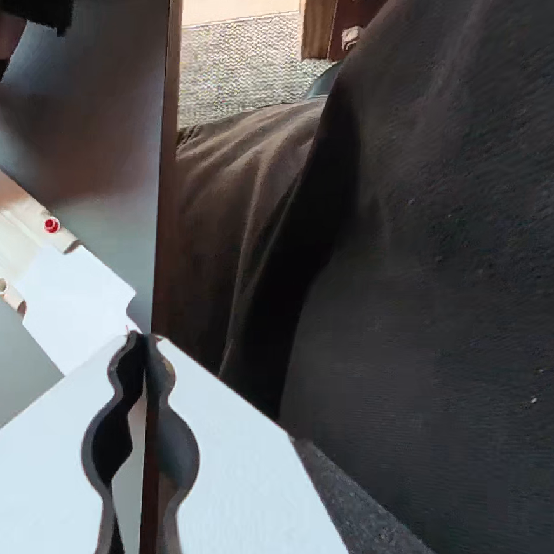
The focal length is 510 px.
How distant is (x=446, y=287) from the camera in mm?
160

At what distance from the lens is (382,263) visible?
0.188m

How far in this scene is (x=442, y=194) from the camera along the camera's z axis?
0.167 metres

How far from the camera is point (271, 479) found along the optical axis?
8.5 cm

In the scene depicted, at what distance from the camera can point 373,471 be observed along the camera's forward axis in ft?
0.539

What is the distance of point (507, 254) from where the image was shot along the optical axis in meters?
0.145

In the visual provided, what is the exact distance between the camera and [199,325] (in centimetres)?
28.7

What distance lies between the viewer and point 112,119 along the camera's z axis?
22.7cm
